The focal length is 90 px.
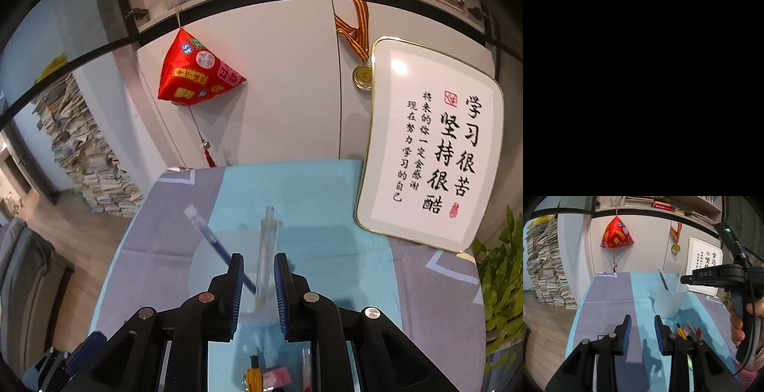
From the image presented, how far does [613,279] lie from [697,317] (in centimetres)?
34.8

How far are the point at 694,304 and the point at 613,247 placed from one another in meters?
0.49

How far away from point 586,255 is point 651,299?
1.679ft

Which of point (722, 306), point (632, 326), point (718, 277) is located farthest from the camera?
point (722, 306)

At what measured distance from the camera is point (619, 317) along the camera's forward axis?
0.23 m

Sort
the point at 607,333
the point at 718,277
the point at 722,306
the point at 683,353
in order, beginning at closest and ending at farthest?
1. the point at 683,353
2. the point at 718,277
3. the point at 607,333
4. the point at 722,306

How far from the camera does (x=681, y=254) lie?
600 millimetres

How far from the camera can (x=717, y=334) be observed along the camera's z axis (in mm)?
200

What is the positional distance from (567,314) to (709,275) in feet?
3.82

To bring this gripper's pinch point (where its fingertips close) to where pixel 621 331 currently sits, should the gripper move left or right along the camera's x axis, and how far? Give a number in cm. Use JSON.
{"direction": "left", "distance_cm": 2.1}

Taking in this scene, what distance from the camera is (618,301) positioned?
0.908 ft

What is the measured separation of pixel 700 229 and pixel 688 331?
72.8 centimetres

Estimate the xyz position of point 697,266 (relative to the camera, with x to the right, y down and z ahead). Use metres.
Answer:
(0.223, -0.115, 0.330)

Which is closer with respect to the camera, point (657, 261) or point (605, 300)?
point (605, 300)

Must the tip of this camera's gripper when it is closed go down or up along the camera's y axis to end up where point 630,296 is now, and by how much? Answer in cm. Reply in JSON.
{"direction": "up", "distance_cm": 3.0}

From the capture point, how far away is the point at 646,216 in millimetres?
413

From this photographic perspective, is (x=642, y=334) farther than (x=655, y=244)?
No

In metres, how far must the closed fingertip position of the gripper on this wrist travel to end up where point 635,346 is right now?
0.09

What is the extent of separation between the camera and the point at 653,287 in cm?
35.4

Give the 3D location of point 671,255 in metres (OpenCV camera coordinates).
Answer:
(0.199, -0.276, 0.603)

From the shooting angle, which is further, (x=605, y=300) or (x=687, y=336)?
(x=605, y=300)

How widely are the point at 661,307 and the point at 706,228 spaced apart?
29.98 inches

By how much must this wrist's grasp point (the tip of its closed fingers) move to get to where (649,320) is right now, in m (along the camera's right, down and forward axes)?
(0.014, 0.034, 0.108)

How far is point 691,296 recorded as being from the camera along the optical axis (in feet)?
1.10

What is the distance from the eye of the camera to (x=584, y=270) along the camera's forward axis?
1.710 feet

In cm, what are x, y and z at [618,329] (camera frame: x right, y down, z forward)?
(-2.6, 3.6, 8.6)

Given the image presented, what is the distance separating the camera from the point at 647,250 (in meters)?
0.56
